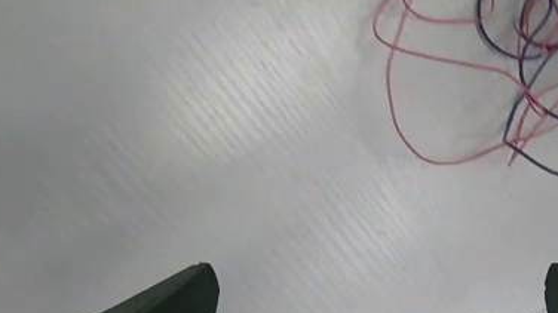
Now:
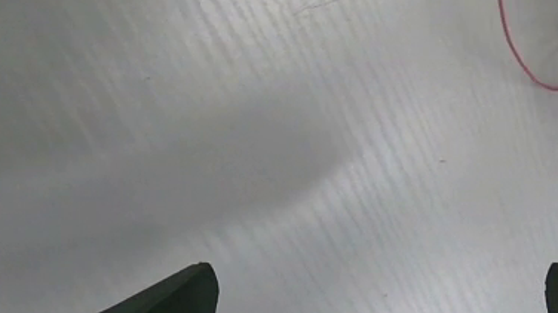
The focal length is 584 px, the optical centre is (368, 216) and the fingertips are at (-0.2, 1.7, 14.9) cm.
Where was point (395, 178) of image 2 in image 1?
[346, 251]
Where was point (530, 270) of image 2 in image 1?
[475, 300]
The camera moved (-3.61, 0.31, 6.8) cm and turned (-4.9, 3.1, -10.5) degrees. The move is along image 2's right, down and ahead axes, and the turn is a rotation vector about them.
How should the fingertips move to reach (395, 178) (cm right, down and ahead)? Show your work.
Match in image 1: (346, 251)
Lens distortion: small
Corrected for the turn = (346, 251) rotated by (4.9, -3.1, 10.5) degrees = (313, 194)
Disparity in x = 313 - 395 = -82 px
Pixels from centre = 313 - 368 = -55 px
Depth = (focal length · move right - pixels from centre · move ahead) / disparity = (584 · (-3.61) - (-55) · 6.8) / (-82) = (-2108.24 - (-374)) / (-82) = -1734.24 / (-82) = 21.1 cm
Right of the camera = (x - centre x) · depth / focal length = (395 - 368) · 21.1 / 584 = 1.0 cm
Down from the camera = (y - centre y) · depth / focal length = (178 - 216) · 21.1 / 584 = -1.4 cm
Offset = (right, down, depth) - fingertips = (1.0, -1.4, 21.1) - (-0.2, 1.7, 14.9) = (1.2, -3.1, 6.2) cm
Between the fingers? no
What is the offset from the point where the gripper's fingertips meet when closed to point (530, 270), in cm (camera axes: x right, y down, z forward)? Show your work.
Match in image 1: (475, 300)
Lens distortion: small
Corrected for the turn = (475, 300) rotated by (4.9, -3.1, 10.5) degrees = (430, 264)
Disparity in x = 430 - 530 = -100 px
Pixels from centre = 430 - 368 = 62 px
Depth = (focal length · move right - pixels from centre · move ahead) / disparity = (584 · (-3.61) - 62 · 6.8) / (-100) = (-2108.24 - 421.6) / (-100) = -2529.84 / (-100) = 25.3 cm
Right of the camera = (x - centre x) · depth / focal length = (530 - 368) · 25.3 / 584 = 7.0 cm
Down from the camera = (y - centre y) · depth / focal length = (270 - 216) · 25.3 / 584 = 2.3 cm
Offset = (right, down, depth) - fingertips = (7.0, 2.3, 25.3) - (-0.2, 1.7, 14.9) = (7.2, 0.6, 10.4) cm
Between the fingers? no
